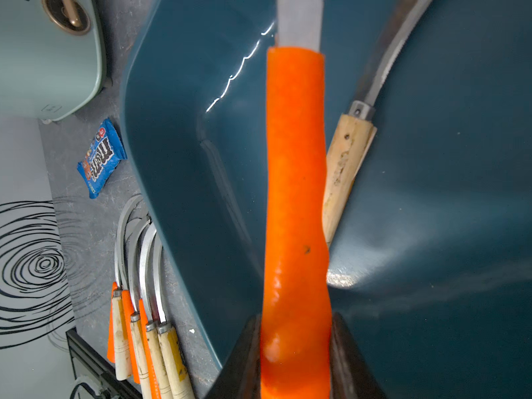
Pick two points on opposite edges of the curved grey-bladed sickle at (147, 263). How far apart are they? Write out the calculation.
Actual size ≈ 13.3 cm
Edges: (147, 229), (149, 322)
Apparent size = √((149 − 147)² + (322 − 229)²) = 93 px
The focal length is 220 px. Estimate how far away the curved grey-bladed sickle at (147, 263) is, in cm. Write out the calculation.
Distance = focal length × actual size / apparent size = 220 × 13.3 / 93 = 31.5 cm
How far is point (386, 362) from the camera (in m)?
0.125
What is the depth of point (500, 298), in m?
0.118
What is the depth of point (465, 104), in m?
0.120
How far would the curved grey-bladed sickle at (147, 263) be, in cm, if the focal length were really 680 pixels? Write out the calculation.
Distance = focal length × actual size / apparent size = 680 × 13.3 / 93 = 97.2 cm
